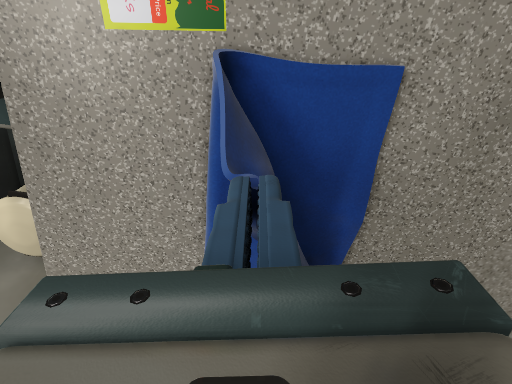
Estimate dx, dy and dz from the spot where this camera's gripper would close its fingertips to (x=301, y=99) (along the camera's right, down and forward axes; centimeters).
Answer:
(4.1, -8.3, 9.9)

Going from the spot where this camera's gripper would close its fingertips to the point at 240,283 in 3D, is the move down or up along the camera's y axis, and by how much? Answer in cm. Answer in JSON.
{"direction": "down", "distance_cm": 2.3}

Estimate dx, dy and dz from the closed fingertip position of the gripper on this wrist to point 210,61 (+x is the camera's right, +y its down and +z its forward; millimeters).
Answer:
(-39, -112, 89)

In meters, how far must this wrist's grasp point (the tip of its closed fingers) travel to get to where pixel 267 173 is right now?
0.045

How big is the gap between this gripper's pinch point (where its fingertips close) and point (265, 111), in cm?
12.8

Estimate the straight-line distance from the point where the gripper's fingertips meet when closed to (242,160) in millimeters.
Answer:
37

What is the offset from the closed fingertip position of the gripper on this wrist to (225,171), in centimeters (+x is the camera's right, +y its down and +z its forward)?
(-1.8, -1.2, 1.2)

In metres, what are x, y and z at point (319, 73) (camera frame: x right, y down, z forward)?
(0.054, -0.102, 0.251)

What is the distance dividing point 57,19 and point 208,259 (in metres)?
0.260

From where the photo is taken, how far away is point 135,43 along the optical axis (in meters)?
0.247

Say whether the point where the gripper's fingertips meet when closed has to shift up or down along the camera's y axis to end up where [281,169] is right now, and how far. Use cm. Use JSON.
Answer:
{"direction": "up", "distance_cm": 2.2}

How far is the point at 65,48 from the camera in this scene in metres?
0.249

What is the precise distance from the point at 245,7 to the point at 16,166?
4.908 ft

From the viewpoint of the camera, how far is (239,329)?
0.061 meters

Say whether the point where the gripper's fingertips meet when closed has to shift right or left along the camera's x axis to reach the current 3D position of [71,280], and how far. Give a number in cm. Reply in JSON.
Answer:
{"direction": "left", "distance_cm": 4.8}

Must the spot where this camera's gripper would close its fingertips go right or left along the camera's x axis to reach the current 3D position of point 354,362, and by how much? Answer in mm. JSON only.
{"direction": "right", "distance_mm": 18}

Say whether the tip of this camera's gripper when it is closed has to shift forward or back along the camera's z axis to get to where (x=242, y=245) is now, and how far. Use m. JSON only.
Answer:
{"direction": "back", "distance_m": 0.057}

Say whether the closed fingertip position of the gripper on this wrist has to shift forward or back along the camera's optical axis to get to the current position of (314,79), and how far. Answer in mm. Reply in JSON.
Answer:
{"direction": "forward", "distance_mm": 90}

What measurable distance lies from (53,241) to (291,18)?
0.351 m

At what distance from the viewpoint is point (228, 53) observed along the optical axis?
0.237 meters
